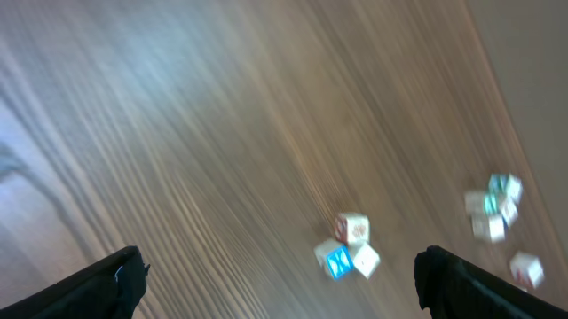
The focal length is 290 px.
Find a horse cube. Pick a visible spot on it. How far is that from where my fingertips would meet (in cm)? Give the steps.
Where the fingertips would meet: at (281, 261), depth ≈ 9.5 cm
Horse cube: at (351, 221), depth ≈ 34.7 cm
Forward = object depth - fingertip depth = 34.7 - 9.5 = 25.2 cm
Right of the fingertips ≈ 8.2 cm
Down from the fingertips ≈ 4.1 cm
Distance = sqrt(forward^2 + right^2 + down^2) = sqrt(25.2^2 + 8.2^2 + 4.1^2) = 26.8 cm
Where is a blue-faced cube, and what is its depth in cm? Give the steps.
Pixel: (332, 252)
Edge pixels: (325, 242), (343, 274)
Apparent size = sqrt((343 - 325)^2 + (274 - 242)^2) = 37 px
Physical size ≈ 4.3 cm
Depth = focal length * physical size / apparent size = 290 * 4.3 / 37 = 33.7 cm
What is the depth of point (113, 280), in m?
0.078
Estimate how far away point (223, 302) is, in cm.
32.3
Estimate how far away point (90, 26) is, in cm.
28.1
